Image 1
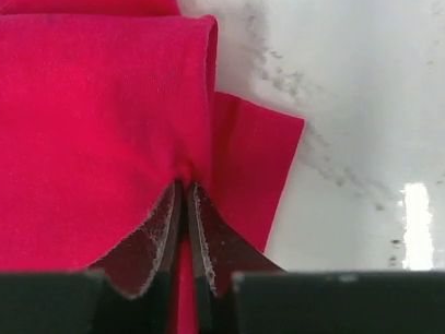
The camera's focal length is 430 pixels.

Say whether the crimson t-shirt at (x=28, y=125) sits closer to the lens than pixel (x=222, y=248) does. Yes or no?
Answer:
No.
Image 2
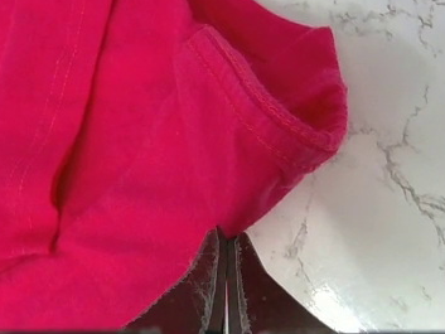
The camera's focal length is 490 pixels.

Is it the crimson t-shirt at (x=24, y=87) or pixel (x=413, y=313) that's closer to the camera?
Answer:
Pixel (x=413, y=313) is nearer the lens.
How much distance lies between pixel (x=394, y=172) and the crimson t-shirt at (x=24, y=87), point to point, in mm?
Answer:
Best guess: 167mm.
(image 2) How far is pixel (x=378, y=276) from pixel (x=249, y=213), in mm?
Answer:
Roughly 54mm.
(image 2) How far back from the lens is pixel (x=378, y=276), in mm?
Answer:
Close to 175mm.
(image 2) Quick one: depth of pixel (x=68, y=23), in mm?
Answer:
About 222mm from the camera.
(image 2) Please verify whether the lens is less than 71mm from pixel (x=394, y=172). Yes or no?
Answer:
No.
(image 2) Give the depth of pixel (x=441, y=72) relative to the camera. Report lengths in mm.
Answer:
It's roughly 163mm from the lens.
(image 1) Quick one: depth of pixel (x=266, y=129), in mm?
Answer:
That's 144mm.
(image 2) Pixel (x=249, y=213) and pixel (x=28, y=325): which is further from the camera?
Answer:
The farther one is pixel (x=28, y=325).
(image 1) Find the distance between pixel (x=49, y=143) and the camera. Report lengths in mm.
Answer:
Looks like 150mm.
